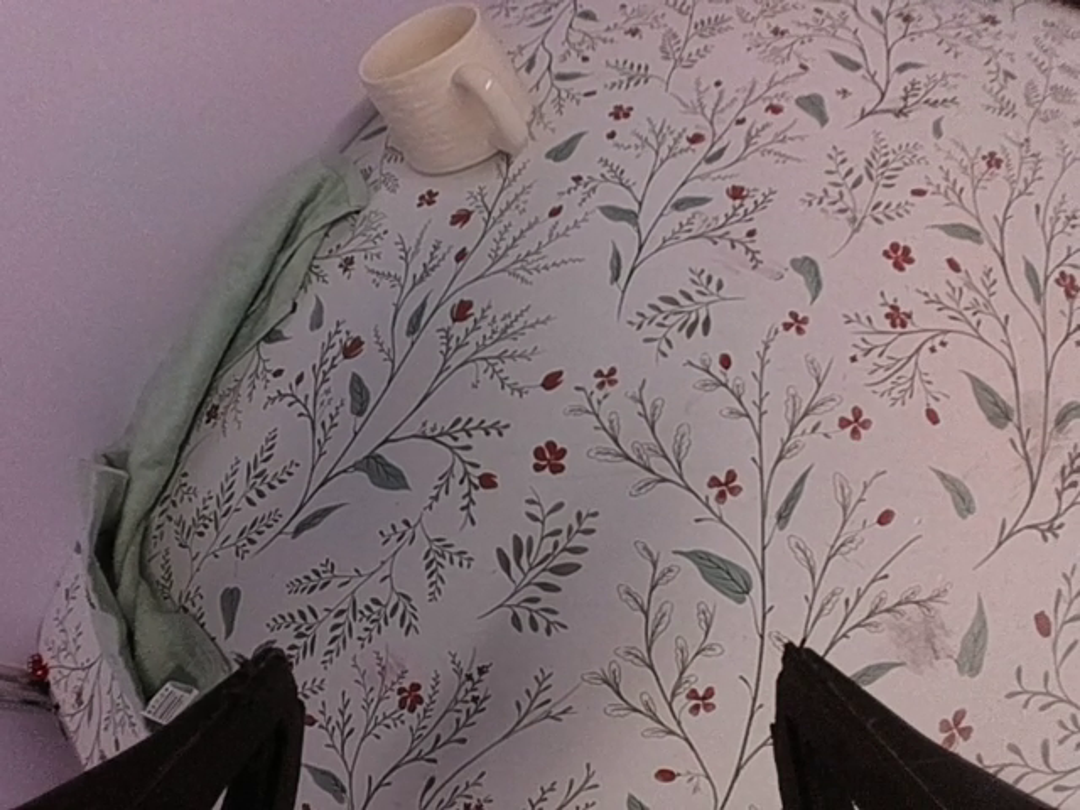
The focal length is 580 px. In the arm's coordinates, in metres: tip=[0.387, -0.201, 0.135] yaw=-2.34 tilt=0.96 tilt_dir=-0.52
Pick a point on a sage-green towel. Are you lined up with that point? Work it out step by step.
Sage-green towel: pixel (260, 277)
Where the gripper would land, going straight down: (650, 673)
Gap right in the image ≈ -0.248 m
Gap up in the image ≈ 0.247 m
Image right, in the arm's axes = (cos(yaw), sin(yaw)) = (cos(-2.34), sin(-2.34)) = (-0.696, -0.718)
Image up, in the arm's axes = (-sin(yaw), cos(yaw)) = (0.718, -0.696)
Move = gap right × image right + gap up × image up = -0.248 × (-0.696, -0.718) + 0.247 × (0.718, -0.696) = (0.350, 0.006) m
New position = tip + move = (0.387, -0.201) + (0.350, 0.006) = (0.737, -0.195) m
Length of the move = √(0.350² + 0.006²) = 0.350 m
Lined up (within 0.02 m)? 0.350 ≥ 0.02, so no
